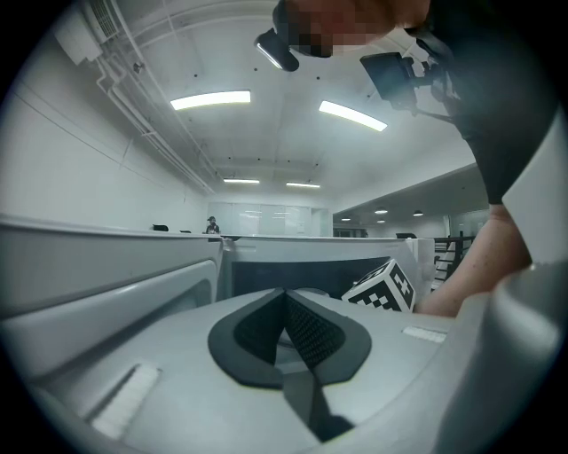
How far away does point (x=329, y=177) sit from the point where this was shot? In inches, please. approximately 233.7 inches
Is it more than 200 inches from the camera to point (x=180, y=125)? nope
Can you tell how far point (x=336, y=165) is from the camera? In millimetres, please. approximately 5031 millimetres
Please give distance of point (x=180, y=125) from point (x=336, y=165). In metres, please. approximately 5.466 metres
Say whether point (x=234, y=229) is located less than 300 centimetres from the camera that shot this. nope
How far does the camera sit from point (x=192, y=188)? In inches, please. approximately 172.7 inches
